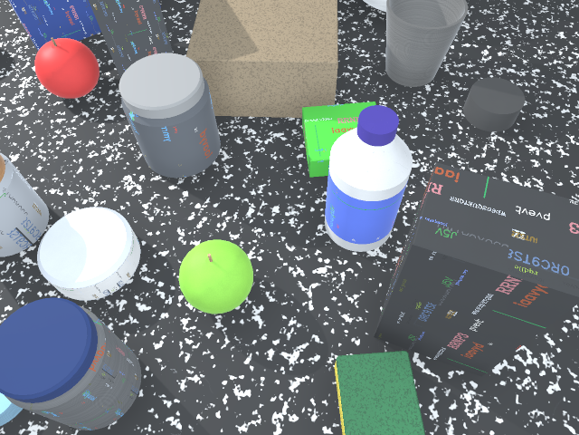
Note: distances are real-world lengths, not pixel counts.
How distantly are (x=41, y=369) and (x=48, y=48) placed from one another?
39.1 centimetres

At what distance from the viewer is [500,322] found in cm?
29.8

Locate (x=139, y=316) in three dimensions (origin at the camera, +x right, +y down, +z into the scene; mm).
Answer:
(-135, 89, 418)

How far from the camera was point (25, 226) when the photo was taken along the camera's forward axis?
43.6 cm

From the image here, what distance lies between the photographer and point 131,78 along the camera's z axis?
436 millimetres

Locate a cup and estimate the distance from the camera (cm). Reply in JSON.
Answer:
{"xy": [420, 43], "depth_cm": 50.8}

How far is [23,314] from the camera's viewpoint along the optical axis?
1.001 feet

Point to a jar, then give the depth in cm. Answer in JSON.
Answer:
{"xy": [171, 114], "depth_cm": 42.4}

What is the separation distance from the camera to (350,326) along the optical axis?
40.9cm

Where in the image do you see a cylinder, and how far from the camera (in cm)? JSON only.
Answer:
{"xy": [493, 104], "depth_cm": 51.4}

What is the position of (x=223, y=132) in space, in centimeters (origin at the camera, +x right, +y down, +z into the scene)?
(-7.7, -9.8, 53.6)

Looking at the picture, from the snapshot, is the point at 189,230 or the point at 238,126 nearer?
the point at 189,230

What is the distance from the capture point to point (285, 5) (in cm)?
53.1

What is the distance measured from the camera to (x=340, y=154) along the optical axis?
1.222ft

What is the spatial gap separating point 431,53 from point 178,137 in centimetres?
29.6

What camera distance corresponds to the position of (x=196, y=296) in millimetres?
379

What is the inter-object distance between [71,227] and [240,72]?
231 millimetres

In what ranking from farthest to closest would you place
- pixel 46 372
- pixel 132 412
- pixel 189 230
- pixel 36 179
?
1. pixel 36 179
2. pixel 189 230
3. pixel 132 412
4. pixel 46 372

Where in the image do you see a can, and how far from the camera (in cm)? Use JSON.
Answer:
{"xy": [89, 253], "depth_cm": 41.4}

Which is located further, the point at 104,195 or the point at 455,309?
the point at 104,195

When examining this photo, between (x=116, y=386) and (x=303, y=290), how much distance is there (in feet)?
0.58
